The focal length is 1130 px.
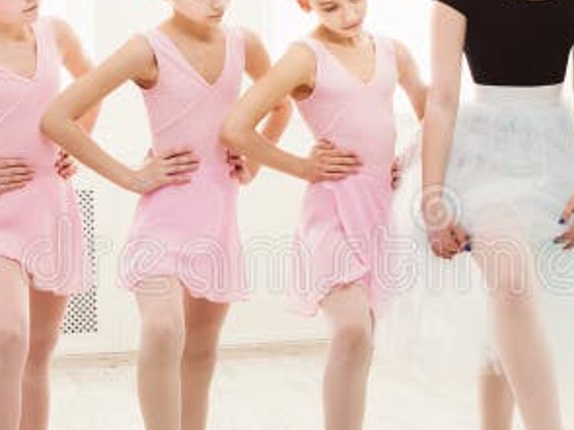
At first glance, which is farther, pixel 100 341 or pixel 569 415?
pixel 100 341

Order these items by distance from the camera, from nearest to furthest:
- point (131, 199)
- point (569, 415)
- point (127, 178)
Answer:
point (127, 178)
point (569, 415)
point (131, 199)

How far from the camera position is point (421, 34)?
182 inches

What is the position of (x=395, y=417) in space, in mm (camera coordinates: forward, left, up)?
(3009, -293, -544)

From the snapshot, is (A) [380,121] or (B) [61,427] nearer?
(A) [380,121]

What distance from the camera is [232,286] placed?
1955mm

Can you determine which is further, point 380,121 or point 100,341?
point 100,341

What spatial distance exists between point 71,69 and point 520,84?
2.68 ft

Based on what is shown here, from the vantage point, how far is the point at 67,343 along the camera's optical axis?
3.95 meters

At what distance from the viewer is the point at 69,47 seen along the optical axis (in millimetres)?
2076

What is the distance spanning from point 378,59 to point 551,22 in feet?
0.99

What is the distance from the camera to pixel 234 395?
3.36 meters

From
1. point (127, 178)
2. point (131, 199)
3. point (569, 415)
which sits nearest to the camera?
point (127, 178)

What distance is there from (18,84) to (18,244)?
0.27 m

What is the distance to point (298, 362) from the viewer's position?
392cm

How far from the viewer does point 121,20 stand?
3.94 metres

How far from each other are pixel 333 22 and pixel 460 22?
220 millimetres

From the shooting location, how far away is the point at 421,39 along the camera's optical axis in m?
4.64

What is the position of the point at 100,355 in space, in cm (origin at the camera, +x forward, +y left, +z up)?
(399, 66, -50)

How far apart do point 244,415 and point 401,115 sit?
5.64ft

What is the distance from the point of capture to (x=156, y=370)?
1.82 meters

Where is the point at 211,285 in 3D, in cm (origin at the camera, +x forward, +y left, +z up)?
(193, 13, -12)

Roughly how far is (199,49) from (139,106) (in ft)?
6.80
